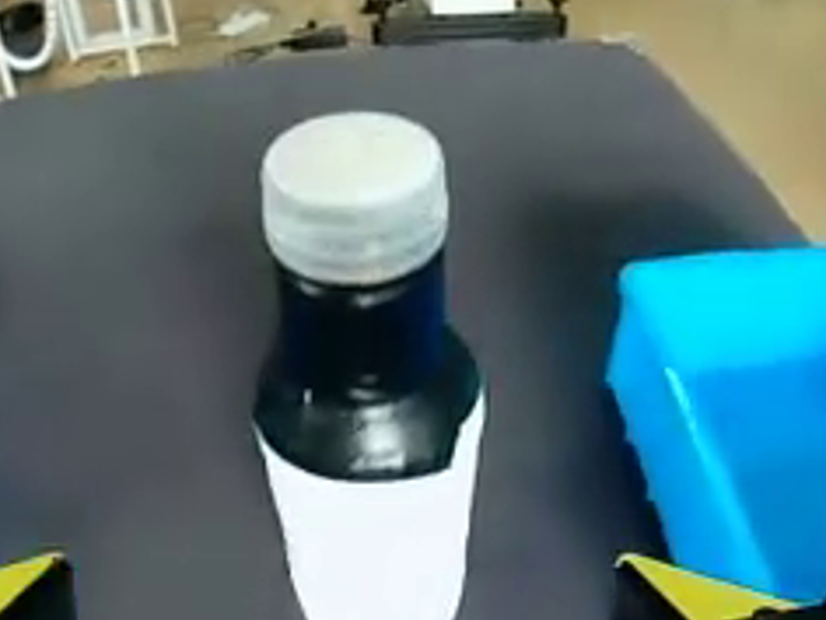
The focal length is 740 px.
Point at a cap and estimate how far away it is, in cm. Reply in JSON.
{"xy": [358, 176], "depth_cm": 15.1}
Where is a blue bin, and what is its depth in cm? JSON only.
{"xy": [824, 436], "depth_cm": 31.4}
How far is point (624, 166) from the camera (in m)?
0.512
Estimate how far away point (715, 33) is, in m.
2.623
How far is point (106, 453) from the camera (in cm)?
34.4
